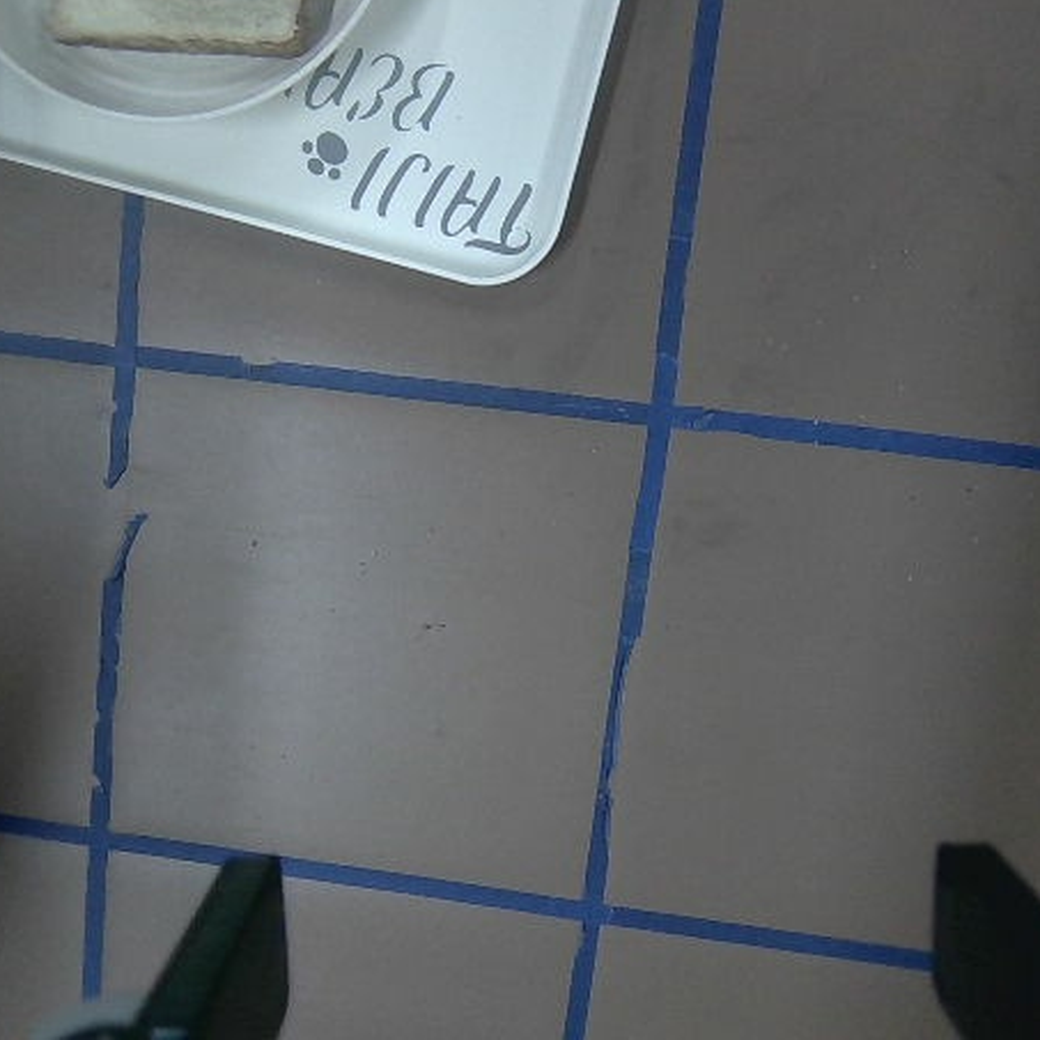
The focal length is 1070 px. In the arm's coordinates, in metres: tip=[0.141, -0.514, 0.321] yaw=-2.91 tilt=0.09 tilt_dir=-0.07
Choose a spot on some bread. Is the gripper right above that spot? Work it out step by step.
Bread: at (109, 5)
Spot straight below the gripper: (615, 556)
Error right in the picture ~ -0.210 m
Error up in the picture ~ 0.240 m
Picture right, in the arm's axes = (cos(yaw), sin(yaw)) = (cos(-2.91), sin(-2.91)) = (-0.973, -0.230)
Picture up, in the arm's axes = (-sin(yaw), cos(yaw)) = (0.230, -0.973)
Move = error right * picture right + error up * picture up = -0.210 * (-0.973, -0.230) + 0.240 * (0.230, -0.973) = (0.260, -0.185) m
New position = tip + move = (0.141, -0.514) + (0.260, -0.185) = (0.401, -0.699) m
Length of the move = sqrt(0.260**2 + (-0.185)**2) = 0.319 m
Lined up (within 0.02 m)? 0.319 >= 0.02, so no
